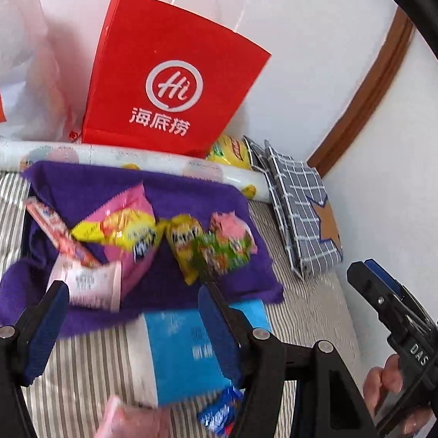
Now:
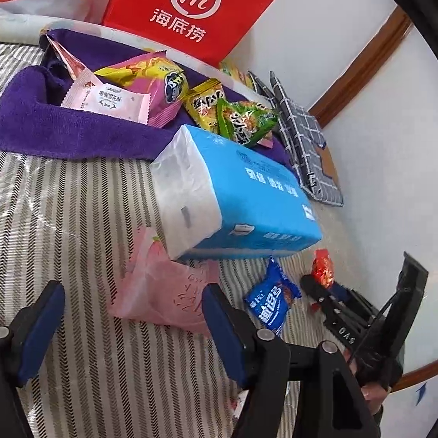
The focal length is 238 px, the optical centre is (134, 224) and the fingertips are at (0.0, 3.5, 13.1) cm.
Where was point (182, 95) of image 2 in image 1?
[158, 237]
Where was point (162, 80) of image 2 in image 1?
[130, 251]
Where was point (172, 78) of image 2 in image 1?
[142, 241]
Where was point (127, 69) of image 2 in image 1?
[101, 230]
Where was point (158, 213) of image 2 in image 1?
[130, 372]
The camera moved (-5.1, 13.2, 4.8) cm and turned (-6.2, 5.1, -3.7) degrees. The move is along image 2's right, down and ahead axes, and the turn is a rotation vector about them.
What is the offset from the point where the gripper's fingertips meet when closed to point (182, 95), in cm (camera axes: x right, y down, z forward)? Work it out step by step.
In image 1: (158, 237)
Lens distortion: too large to triangulate
Depth by eye ≈ 22.8 cm
Right of the camera ≈ 5.2 cm
Down from the camera ≈ -14.0 cm
Offset = (right, down, depth) - fingertips = (5.2, -14.0, 22.8) - (0.0, 3.5, 13.1) = (5.2, -17.5, 9.7) cm
Is that point where the fingertips would close? no
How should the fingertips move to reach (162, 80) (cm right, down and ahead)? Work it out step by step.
In image 1: (130, 251)
Lens distortion: too large to triangulate
Depth by eye ≈ 18.9 cm
Right of the camera ≈ 2.5 cm
Down from the camera ≈ -13.3 cm
Offset = (right, down, depth) - fingertips = (2.5, -13.3, 18.9) - (0.0, 3.5, 13.1) = (2.5, -16.8, 5.8) cm
Is that point where the fingertips would close? no
